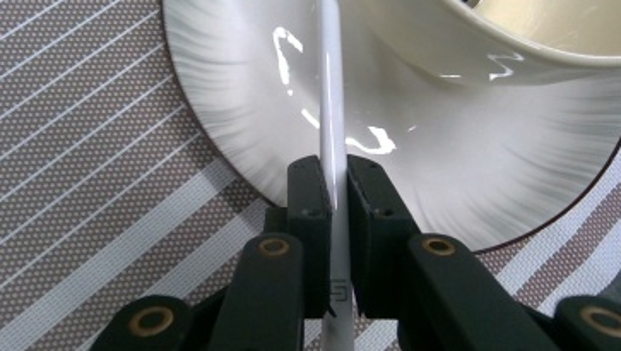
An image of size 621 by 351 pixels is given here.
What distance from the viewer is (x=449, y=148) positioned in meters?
0.16

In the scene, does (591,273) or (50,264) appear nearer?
(50,264)

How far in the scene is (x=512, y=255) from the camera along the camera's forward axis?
16.6 cm

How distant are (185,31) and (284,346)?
11.1 cm

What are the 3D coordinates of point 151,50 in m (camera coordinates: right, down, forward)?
(-0.064, -0.050, 0.146)

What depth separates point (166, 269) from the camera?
14.1 centimetres

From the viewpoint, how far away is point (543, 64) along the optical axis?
0.09 meters

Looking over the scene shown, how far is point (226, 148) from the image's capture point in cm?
11.9

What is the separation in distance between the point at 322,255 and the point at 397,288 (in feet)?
0.06

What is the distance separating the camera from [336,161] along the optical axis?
0.322 feet

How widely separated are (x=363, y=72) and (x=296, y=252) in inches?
4.06

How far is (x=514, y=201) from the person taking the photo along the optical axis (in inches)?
5.73

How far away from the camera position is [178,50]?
0.390 feet

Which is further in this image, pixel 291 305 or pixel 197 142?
pixel 197 142

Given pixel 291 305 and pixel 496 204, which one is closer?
pixel 291 305

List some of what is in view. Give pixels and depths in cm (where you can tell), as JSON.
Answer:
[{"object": "woven mat", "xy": [40, 173], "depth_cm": 13.6}, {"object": "thin white stick", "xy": [329, 89]}, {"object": "round white plate", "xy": [245, 89], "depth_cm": 14.1}, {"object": "cream bowl", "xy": [484, 29], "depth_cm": 8.7}]

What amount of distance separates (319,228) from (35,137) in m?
0.12

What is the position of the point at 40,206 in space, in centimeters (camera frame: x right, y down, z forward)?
(-10.1, 1.2, 13.5)
